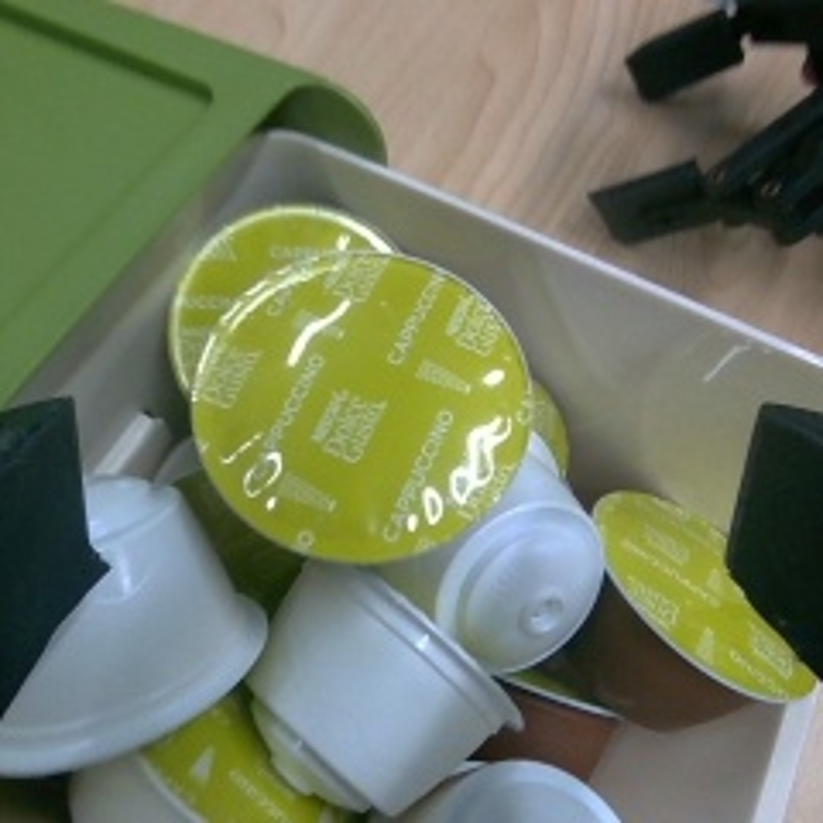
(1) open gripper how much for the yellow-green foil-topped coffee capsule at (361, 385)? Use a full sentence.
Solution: A grasp on the yellow-green foil-topped coffee capsule at (361, 385) requires a jaw opening of about 5.2 cm.
